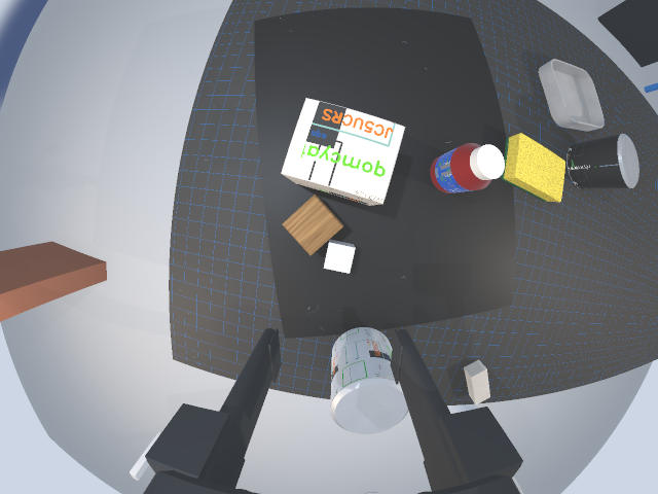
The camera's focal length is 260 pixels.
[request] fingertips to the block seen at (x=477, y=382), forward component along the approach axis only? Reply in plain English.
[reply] About 139 mm.
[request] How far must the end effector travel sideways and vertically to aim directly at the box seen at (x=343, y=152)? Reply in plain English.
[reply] 5 mm to the right and 116 mm up, roughly.
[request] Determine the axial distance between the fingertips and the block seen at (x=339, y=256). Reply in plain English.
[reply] Still 137 mm.
